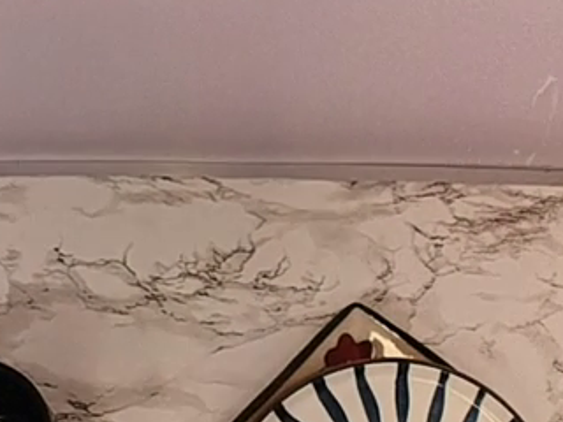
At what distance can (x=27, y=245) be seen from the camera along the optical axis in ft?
1.395

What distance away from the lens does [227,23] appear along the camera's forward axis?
1.304 feet

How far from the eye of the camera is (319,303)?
424 mm

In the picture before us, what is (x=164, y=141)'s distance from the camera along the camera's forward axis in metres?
0.484

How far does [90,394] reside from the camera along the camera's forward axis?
14.34 inches

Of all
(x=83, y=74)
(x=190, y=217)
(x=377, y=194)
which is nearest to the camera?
(x=83, y=74)

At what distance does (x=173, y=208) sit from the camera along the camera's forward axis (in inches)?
18.14

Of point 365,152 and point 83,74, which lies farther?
point 365,152

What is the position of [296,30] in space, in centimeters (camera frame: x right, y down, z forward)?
(1.3, -12.3, 40.7)

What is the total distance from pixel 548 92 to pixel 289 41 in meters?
0.225

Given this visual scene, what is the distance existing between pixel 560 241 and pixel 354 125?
0.663 ft

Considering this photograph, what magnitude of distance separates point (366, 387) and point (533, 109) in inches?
11.02

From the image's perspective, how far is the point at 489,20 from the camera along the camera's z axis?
40.9cm

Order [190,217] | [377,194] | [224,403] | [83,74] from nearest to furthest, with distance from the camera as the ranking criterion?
[224,403] → [83,74] → [190,217] → [377,194]

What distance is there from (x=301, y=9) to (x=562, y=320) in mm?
301

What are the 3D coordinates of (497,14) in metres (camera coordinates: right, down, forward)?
(0.159, -0.137, 0.405)

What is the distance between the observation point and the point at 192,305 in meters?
0.413

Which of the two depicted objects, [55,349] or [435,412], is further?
[55,349]

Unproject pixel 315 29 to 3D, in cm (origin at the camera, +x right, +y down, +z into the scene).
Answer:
(2.6, -12.4, 40.7)

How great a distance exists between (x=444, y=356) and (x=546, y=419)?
9.0 centimetres

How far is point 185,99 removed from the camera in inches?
17.68

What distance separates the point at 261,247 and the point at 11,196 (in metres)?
0.203

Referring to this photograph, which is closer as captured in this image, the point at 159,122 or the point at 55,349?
the point at 55,349
